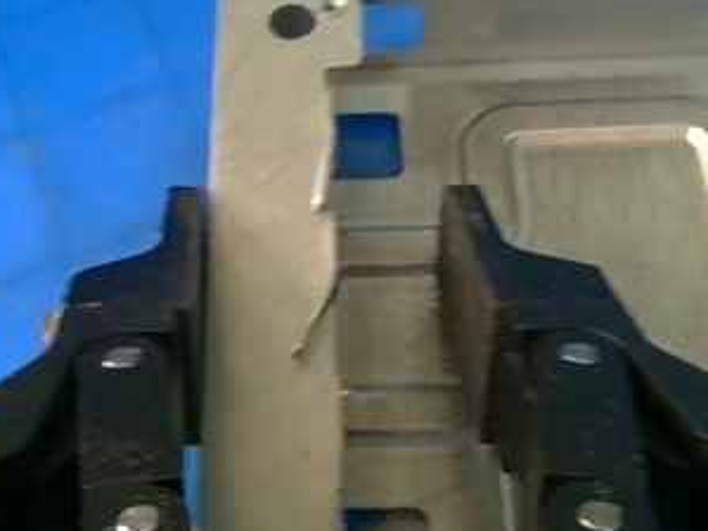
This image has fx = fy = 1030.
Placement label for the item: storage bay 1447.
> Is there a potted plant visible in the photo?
No, there is no potted plant visible in the photo.
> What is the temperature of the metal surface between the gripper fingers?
The photo cannot show that.
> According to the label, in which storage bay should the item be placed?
The item should be placed in storage bay 1447.
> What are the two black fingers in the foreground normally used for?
They are normally used for grasping and holding objects.
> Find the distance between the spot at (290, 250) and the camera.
About 0.159 meters.
